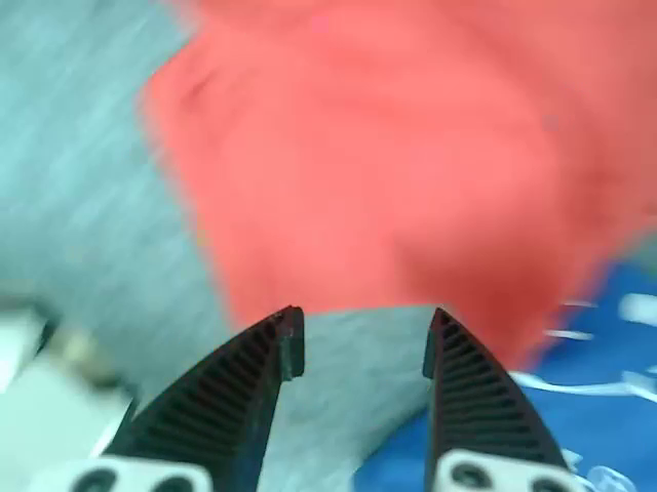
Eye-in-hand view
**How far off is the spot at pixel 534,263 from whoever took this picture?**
The camera is 18.2 cm from the spot at pixel 534,263.

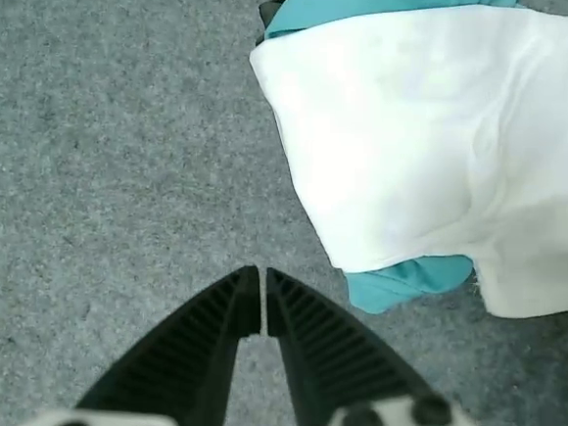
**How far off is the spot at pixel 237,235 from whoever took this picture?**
The camera is 30.6 cm from the spot at pixel 237,235.

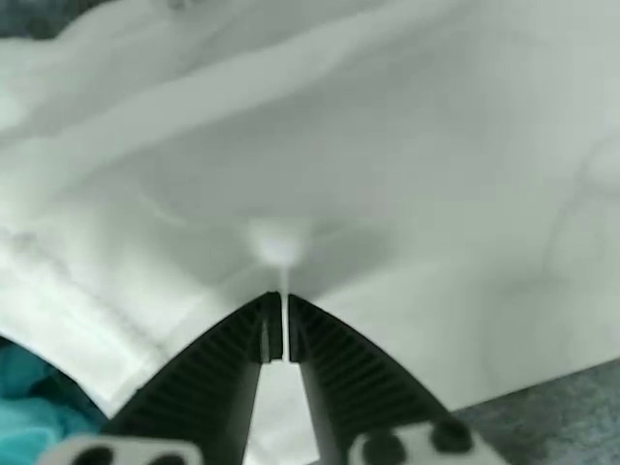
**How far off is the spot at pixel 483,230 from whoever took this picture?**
The camera is 15.1 cm from the spot at pixel 483,230.

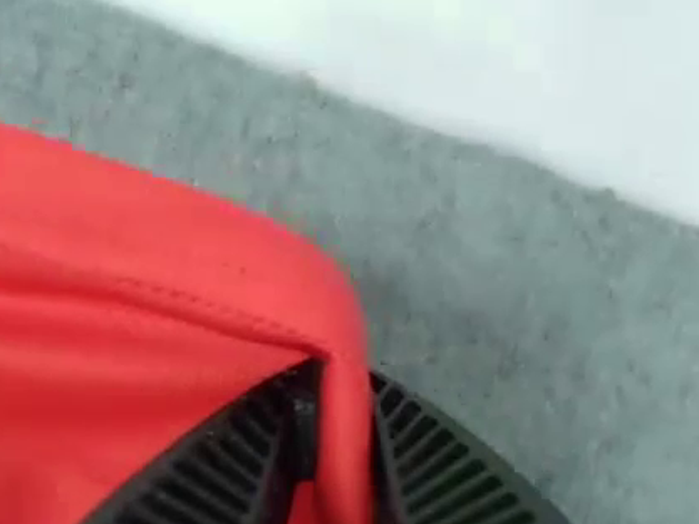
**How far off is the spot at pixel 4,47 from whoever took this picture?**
The camera is 28.5 cm from the spot at pixel 4,47.

